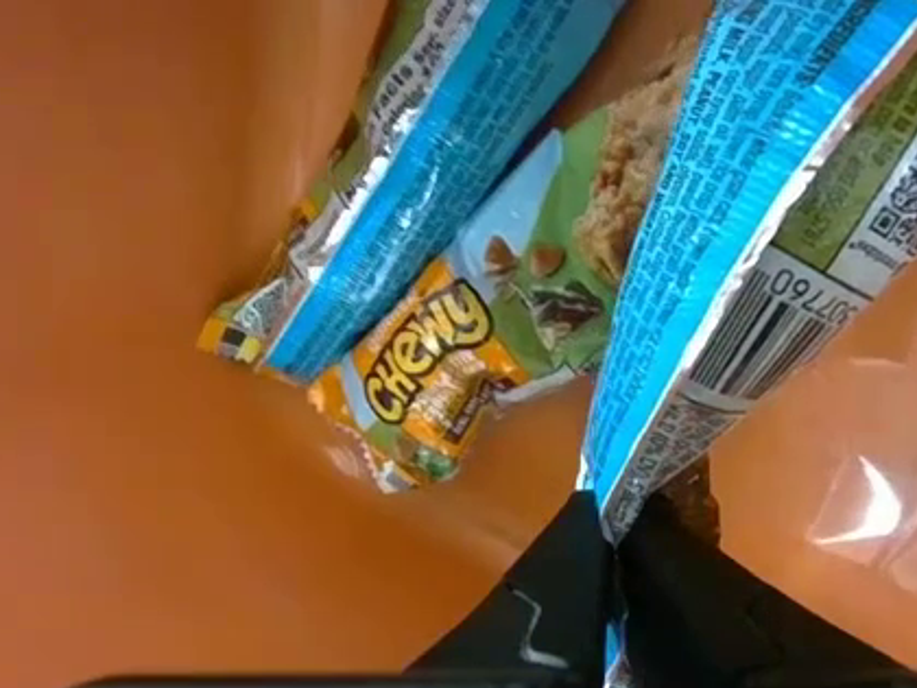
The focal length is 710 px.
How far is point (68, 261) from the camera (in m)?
0.122
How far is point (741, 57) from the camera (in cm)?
7.6
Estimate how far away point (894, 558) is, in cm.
14.3
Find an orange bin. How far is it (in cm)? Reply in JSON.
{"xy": [112, 523], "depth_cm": 13.5}
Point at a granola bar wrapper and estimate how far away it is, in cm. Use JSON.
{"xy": [782, 236], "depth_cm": 7.3}
